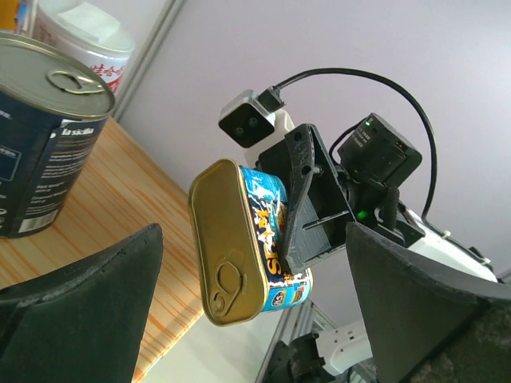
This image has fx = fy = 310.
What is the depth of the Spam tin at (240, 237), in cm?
19.2
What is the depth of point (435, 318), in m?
0.074
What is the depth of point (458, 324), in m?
0.066
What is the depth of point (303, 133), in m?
0.244
